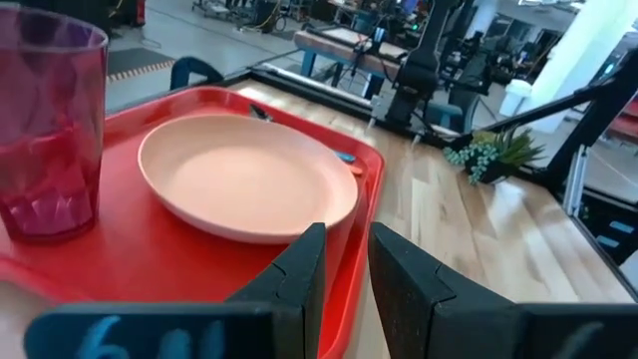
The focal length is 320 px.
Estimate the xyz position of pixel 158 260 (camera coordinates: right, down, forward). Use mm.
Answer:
(-140, 67, 275)

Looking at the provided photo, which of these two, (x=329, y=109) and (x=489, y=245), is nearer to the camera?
(x=489, y=245)

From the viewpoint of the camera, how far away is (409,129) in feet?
2.417

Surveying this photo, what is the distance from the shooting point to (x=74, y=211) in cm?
25.5

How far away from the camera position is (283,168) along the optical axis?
0.457m

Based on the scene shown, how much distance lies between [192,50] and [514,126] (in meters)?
3.792

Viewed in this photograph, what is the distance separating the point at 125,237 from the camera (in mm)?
285

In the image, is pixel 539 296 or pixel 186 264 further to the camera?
pixel 539 296

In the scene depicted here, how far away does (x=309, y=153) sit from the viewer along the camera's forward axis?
47.7 centimetres

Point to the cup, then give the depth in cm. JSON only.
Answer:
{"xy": [45, 119], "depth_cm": 20.1}

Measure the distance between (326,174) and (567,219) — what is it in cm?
49.7

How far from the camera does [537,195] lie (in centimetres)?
67.3

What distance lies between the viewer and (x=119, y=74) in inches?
109.48

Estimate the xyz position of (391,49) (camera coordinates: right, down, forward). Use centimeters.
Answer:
(42.6, -81.1, 196.0)

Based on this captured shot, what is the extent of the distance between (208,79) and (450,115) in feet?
5.628

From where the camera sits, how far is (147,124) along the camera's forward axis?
453 mm

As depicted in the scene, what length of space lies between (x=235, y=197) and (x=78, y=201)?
151mm

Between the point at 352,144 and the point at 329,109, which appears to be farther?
the point at 329,109
